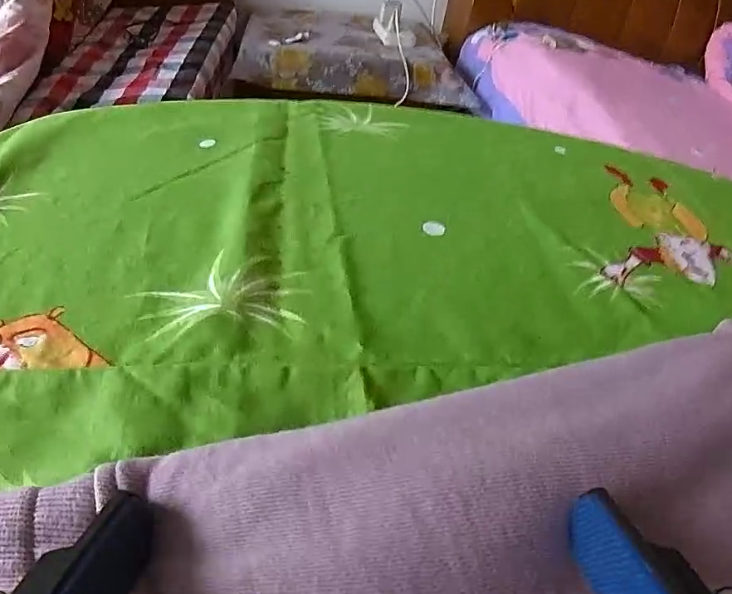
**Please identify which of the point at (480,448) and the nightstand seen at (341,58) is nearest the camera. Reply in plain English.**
Weighing the point at (480,448) against the nightstand seen at (341,58) for camera distance, the nearer is the point at (480,448).

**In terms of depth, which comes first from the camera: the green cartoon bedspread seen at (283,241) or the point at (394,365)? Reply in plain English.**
Between the green cartoon bedspread seen at (283,241) and the point at (394,365), the one that comes first in depth is the point at (394,365).

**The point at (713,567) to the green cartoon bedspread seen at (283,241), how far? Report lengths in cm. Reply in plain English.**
Measured point to point, the point at (713,567) and the green cartoon bedspread seen at (283,241) are 21.5 centimeters apart.

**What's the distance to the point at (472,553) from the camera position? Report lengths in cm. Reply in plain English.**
The camera sees the point at (472,553) at a depth of 8.9 centimeters.

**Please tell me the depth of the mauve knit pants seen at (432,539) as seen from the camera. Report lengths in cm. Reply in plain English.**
The mauve knit pants seen at (432,539) appears at a camera distance of 9.1 centimeters.

